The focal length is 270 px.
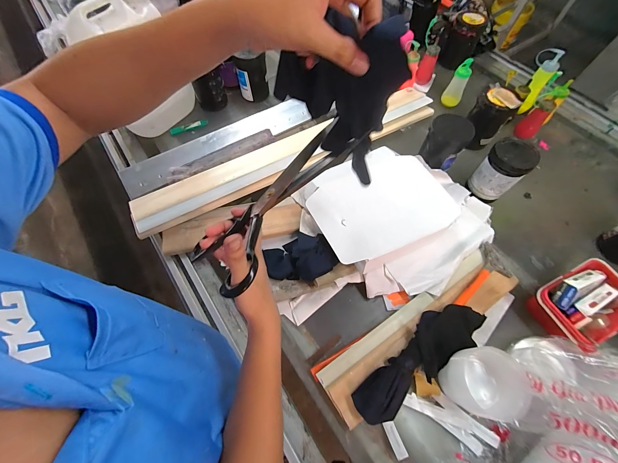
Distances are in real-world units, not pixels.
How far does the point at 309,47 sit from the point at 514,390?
0.614 meters

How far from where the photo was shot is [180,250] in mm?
675

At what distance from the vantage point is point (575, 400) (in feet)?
1.582

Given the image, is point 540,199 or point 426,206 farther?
point 540,199

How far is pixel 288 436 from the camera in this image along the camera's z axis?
20.52 inches

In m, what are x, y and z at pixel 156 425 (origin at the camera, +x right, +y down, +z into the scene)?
(-0.139, 0.177, 0.246)

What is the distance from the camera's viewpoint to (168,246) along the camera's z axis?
0.667 metres

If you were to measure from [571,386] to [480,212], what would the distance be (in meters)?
0.406

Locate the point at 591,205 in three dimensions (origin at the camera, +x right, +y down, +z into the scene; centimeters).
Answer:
(79.1, -7.3, 75.6)

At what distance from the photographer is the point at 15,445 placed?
0.537ft

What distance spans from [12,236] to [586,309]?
0.877 m

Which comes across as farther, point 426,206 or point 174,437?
point 426,206

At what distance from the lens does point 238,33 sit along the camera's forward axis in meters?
0.249

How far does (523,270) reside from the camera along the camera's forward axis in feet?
2.225

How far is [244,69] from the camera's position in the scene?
0.878m

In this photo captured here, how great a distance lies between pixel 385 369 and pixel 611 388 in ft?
1.272

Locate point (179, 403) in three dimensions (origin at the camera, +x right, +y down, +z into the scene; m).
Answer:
(-0.139, 0.184, 0.289)

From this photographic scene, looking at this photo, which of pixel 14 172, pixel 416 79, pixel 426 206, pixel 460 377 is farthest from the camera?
pixel 416 79

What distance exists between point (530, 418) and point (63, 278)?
0.775 metres

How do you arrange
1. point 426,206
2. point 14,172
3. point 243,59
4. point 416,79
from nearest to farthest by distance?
point 14,172 < point 426,206 < point 243,59 < point 416,79

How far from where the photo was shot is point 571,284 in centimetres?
53.8

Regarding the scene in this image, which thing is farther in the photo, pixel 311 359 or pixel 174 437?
pixel 311 359

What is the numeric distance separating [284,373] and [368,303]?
0.647m
